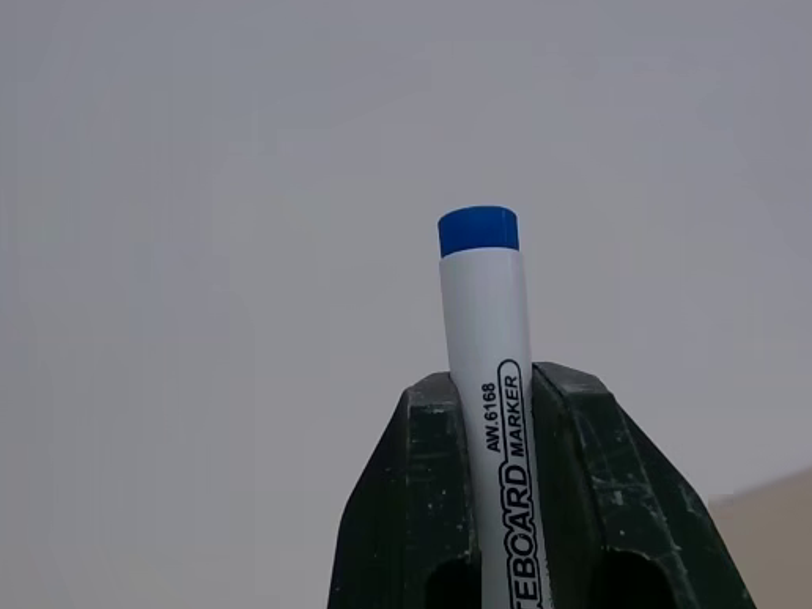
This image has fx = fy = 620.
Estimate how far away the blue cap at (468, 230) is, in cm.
9.7
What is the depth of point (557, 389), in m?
0.081
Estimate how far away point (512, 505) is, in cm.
8.7
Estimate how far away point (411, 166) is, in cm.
51.4
